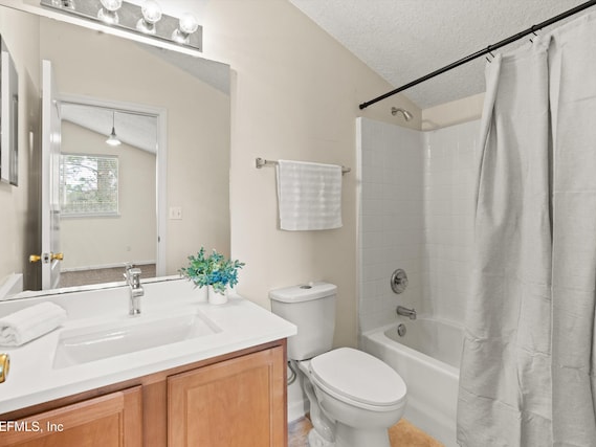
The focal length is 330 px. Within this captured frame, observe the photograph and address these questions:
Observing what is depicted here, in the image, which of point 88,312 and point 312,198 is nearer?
point 88,312

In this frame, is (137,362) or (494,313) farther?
(494,313)

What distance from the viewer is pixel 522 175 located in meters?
1.29

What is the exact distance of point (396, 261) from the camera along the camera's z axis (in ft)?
8.22

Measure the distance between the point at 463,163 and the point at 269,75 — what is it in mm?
1591

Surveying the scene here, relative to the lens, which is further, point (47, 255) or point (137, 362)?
point (47, 255)

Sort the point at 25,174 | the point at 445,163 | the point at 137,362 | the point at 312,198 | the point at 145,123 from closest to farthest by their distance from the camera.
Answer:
the point at 137,362
the point at 25,174
the point at 145,123
the point at 312,198
the point at 445,163

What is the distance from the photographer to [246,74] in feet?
5.79

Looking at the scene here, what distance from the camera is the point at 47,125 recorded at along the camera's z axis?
126 centimetres

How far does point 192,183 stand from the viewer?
1613mm

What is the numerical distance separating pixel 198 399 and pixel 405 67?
2.30 metres

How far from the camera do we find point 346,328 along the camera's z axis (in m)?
2.23

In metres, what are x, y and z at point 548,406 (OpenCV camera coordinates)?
(0.87, 0.64, 1.19)

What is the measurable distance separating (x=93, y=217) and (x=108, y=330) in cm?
49

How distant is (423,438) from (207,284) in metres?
1.50

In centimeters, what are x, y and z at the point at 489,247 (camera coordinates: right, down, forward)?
(75, 9, 132)

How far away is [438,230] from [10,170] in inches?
104

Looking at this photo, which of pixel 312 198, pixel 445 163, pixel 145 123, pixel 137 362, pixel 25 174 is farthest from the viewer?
pixel 445 163

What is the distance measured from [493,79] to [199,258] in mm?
1442

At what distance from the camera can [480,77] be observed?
2.27 m

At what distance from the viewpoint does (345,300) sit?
223cm

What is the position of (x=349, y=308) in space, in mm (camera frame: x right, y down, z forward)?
(347, 578, 2259)

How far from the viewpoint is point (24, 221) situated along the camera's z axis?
122 centimetres
